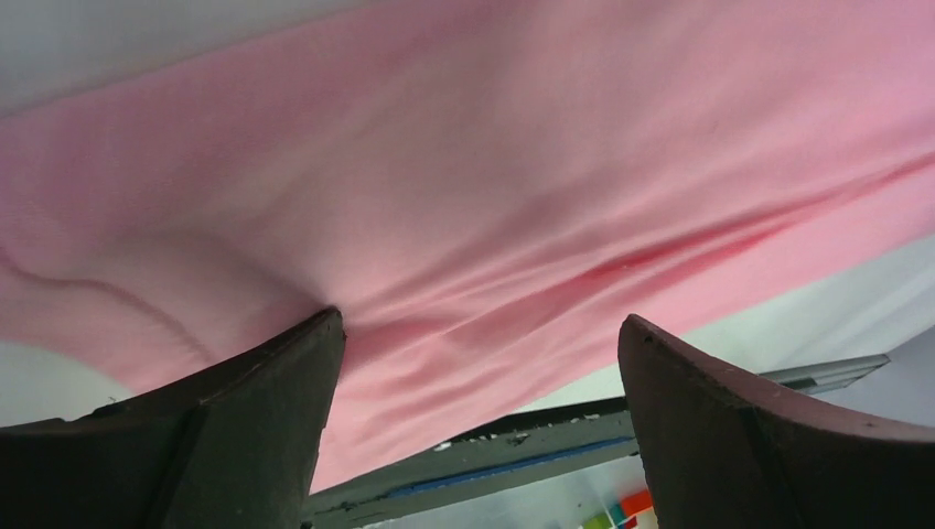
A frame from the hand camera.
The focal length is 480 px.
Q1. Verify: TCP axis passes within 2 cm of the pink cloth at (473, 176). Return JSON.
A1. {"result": false}

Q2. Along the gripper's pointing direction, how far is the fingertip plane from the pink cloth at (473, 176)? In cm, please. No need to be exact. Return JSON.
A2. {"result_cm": 2}

